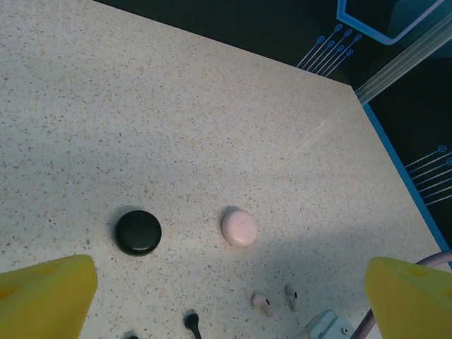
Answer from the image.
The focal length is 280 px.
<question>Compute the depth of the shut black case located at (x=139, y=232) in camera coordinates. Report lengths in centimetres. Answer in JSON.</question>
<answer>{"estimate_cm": 28.8}</answer>
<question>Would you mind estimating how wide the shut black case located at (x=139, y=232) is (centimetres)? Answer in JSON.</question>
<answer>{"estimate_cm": 4.8}</answer>
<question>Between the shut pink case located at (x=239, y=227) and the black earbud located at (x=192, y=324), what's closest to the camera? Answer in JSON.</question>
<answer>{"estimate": "black earbud"}</answer>
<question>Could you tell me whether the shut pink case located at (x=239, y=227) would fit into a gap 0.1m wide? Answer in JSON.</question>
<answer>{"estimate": true}</answer>
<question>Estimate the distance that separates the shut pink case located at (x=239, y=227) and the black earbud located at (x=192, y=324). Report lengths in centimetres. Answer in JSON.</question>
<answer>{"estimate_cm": 12.3}</answer>
